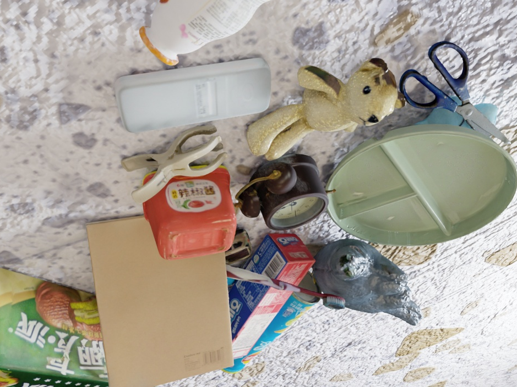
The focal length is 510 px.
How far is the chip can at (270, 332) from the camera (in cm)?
78.4
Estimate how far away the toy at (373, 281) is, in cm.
71.5
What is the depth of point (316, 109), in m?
0.454
